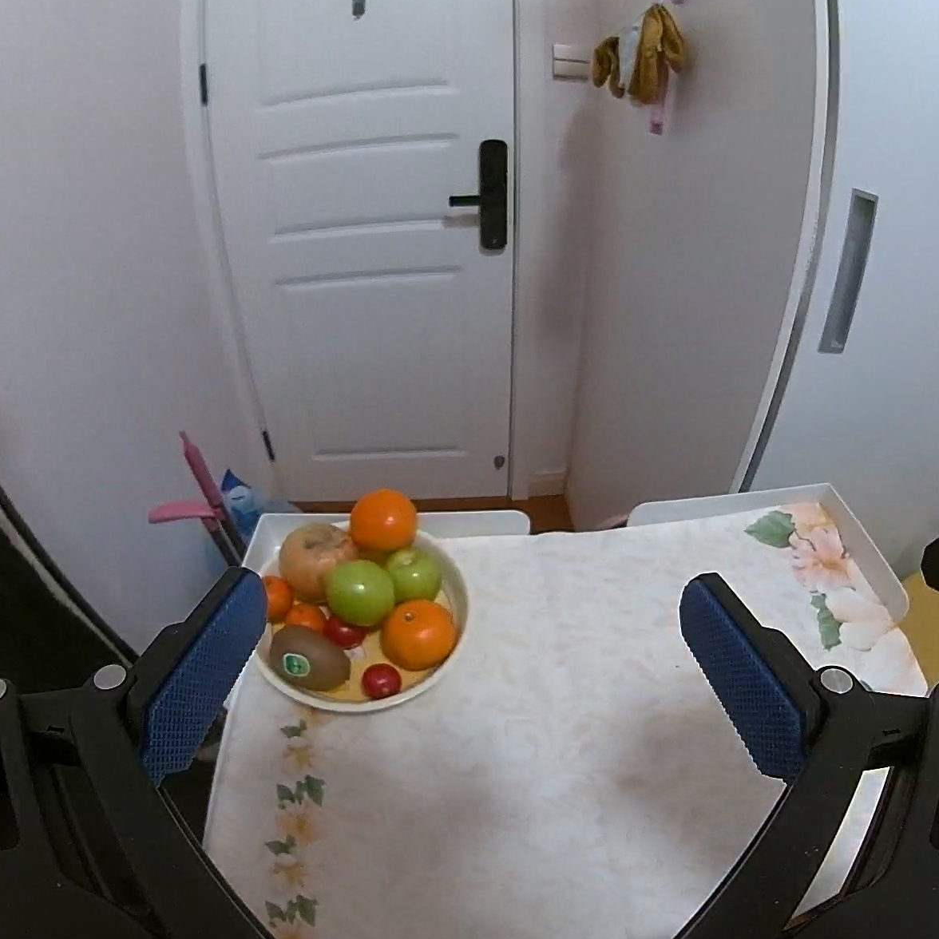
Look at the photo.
Which is nearer in depth, the kiwi or the white door?
The kiwi.
Does the top orange measure wider than 1 in across?
Yes.
Estimate how far from the lens the bowl is. (in inches)
16.4 in.
Estimate the distance that separates the bowl at column 455, row 583 and the white door at column 368, row 263. (in inches)
37.5 in.
How far from the camera would you say the top orange is? (in inches)
16.2 in.
